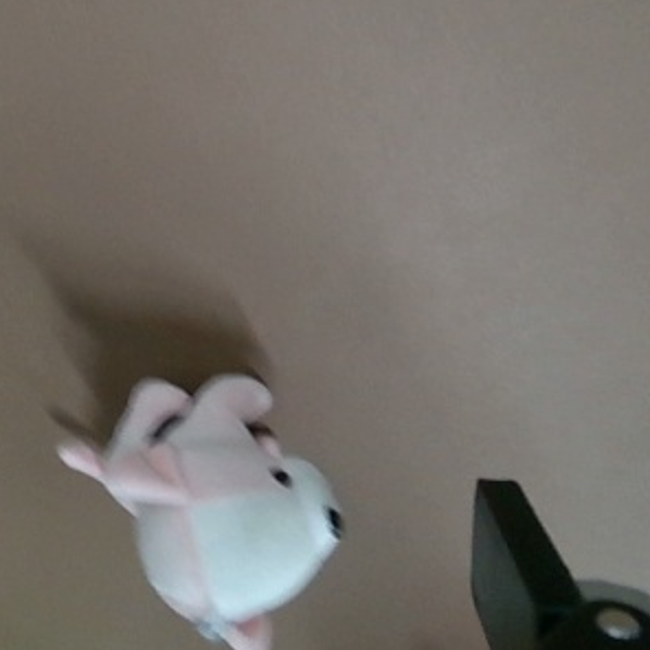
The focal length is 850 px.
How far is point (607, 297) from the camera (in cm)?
57.6
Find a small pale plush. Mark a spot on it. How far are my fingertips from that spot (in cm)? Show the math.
Where the fingertips would meet: pixel (222, 530), depth ≈ 16.4 cm
Small pale plush: pixel (238, 523), depth ≈ 45.4 cm
Forward = object depth - fingertip depth = 45.4 - 16.4 = 29.0 cm
Right of the fingertips ≈ -1.0 cm
Down from the fingertips ≈ 10.6 cm
Distance = √(forward² + right² + down²) = √(29.0² + (-1.0)² + 10.6²) = 30.9 cm
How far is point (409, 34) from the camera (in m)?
0.502
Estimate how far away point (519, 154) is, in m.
0.534
